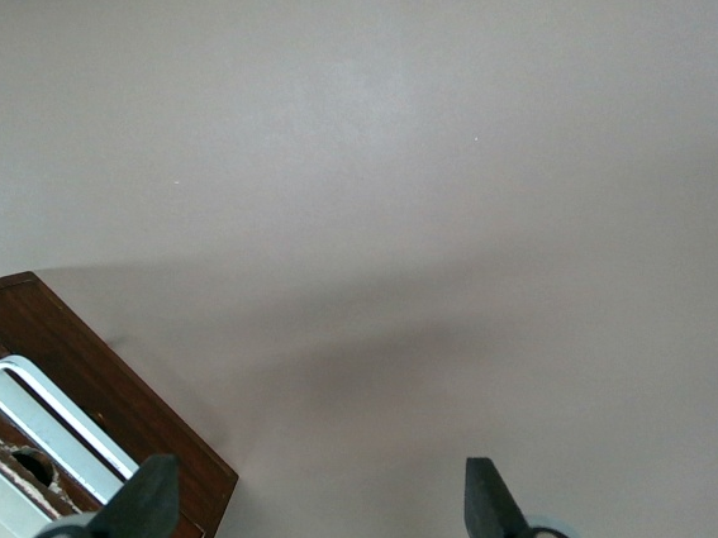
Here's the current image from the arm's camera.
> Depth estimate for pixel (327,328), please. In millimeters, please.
591
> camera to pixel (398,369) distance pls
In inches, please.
23.7
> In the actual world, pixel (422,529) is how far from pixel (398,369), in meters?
0.236
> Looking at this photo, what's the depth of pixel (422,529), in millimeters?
650
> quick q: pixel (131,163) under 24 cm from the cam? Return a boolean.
false
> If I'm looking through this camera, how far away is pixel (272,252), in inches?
22.5
